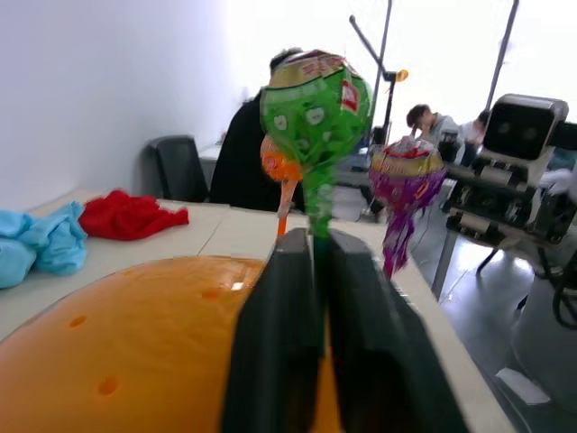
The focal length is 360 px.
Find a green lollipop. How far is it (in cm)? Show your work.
Location: (315, 101)
Edge pixels: (263, 122), (347, 153)
Apparent size = √((347 − 263)² + (153 − 122)²) = 90 px
True size ≈ 2.5 cm
Distance from the camera = focal length × true size ÷ apparent size = 360 × 2.5 ÷ 90 = 10.0 cm
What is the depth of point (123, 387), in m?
0.093
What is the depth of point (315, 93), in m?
0.092
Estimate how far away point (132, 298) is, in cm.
12.2
